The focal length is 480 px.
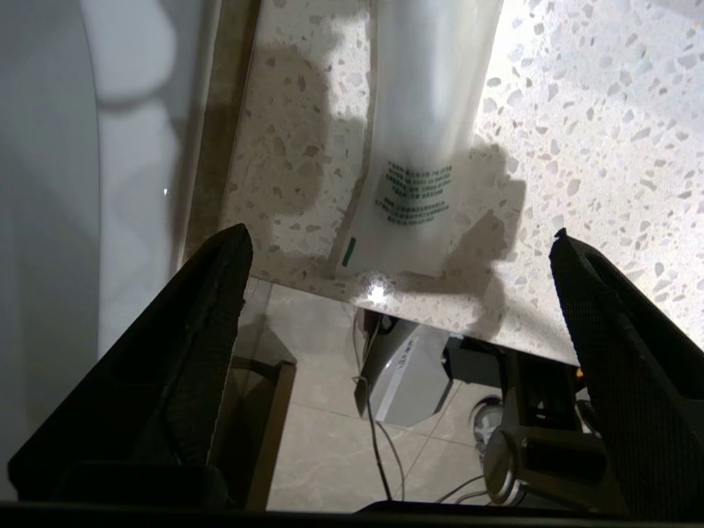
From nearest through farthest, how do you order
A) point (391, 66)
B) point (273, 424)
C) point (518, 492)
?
point (391, 66), point (518, 492), point (273, 424)

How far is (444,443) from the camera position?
4.840ft

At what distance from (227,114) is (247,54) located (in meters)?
0.02

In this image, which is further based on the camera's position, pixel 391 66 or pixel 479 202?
pixel 479 202

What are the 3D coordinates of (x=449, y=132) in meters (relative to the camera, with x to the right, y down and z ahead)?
(0.026, -0.035, 0.127)

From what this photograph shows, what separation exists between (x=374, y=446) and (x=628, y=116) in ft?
4.88

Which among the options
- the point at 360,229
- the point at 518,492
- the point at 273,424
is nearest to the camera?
the point at 360,229

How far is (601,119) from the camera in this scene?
0.14 meters

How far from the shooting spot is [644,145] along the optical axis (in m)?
0.14

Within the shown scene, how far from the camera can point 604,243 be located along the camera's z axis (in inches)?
6.23

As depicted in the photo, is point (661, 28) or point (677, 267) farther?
point (677, 267)

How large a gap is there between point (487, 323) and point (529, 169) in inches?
2.38

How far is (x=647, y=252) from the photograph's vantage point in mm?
159

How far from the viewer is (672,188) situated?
14.8 cm

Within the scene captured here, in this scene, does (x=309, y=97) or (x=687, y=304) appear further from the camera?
(x=687, y=304)

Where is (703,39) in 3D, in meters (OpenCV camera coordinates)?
(0.096, -0.061, 0.127)

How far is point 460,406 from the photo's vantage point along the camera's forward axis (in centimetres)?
139.3

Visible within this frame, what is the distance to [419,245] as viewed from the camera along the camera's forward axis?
0.482 feet

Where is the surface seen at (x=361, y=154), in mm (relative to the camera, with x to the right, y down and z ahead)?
(3, -34, 148)

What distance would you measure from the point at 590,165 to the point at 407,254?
0.207 ft

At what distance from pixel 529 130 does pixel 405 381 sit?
94.2 cm

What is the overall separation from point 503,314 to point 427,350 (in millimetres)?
840

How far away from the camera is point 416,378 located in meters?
1.03
